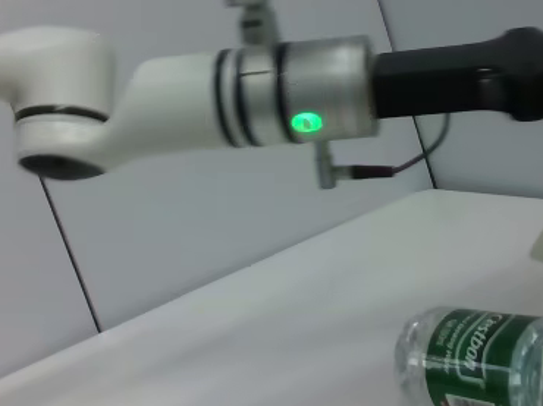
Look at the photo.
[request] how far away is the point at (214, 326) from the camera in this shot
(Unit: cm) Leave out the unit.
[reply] 77.4
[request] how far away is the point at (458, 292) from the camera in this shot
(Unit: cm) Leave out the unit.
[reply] 66.7
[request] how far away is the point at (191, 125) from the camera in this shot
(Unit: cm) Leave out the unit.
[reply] 48.2
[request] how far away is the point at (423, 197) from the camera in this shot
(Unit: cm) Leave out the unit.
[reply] 96.8
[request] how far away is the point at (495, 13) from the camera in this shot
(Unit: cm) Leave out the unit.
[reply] 78.5
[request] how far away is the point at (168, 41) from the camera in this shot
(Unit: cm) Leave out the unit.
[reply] 87.1
